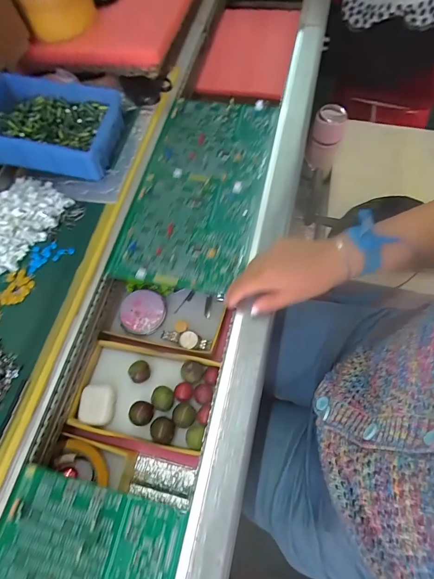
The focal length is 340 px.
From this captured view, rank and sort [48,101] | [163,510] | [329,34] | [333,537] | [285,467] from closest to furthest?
[163,510] → [333,537] → [285,467] → [48,101] → [329,34]

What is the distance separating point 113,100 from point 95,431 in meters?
0.486

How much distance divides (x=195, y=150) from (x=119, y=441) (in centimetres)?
44.8

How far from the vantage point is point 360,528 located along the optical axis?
32.3cm

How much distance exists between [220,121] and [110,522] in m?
0.581

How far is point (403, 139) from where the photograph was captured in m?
0.737

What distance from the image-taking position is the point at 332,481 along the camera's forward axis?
1.167 feet

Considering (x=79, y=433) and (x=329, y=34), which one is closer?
(x=79, y=433)

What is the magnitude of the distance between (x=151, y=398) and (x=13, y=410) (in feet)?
0.524

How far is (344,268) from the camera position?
14.32 inches

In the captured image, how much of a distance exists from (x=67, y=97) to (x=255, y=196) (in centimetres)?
33.2

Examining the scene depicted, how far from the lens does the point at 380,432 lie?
0.293 m

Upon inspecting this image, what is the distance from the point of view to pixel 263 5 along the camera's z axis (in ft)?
2.660

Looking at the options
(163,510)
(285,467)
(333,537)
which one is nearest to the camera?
(163,510)

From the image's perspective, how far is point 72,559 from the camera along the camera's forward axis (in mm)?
331

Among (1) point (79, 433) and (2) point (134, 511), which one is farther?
(1) point (79, 433)

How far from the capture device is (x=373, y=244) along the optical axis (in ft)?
1.156

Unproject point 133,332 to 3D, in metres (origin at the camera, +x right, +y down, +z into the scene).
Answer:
(-0.123, 0.063, 0.496)

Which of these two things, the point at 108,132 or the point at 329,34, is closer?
the point at 108,132

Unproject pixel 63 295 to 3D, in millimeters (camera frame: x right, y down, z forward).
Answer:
(-205, 8, 448)

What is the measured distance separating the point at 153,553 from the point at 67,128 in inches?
22.13

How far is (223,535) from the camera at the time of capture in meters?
0.326

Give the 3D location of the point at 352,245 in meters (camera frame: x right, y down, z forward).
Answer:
(0.144, -0.047, 0.356)
